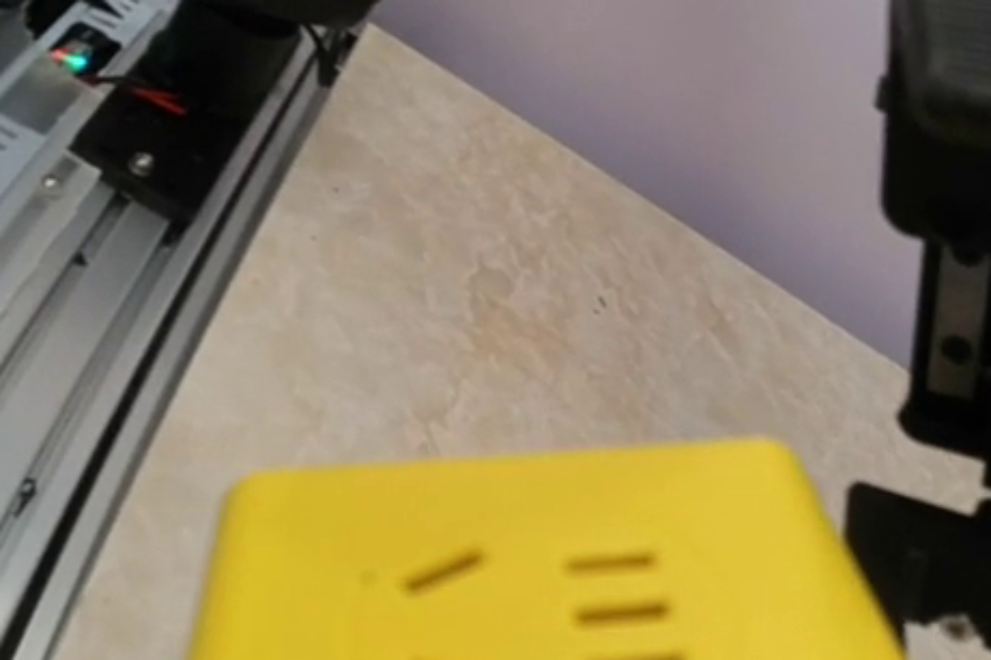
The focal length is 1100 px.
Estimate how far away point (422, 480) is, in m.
0.096
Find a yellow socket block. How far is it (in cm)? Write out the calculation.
Location: (596, 637)
Opposite edges: (198, 632), (888, 632)
Span in the image = 888 - 198 = 690 px
Physical span ~ 5.2 cm
Distance from the camera = focal length * physical span / span in the image = 1100 * 5.2 / 690 = 8.3 cm
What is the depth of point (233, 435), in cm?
45.5
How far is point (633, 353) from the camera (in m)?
0.670
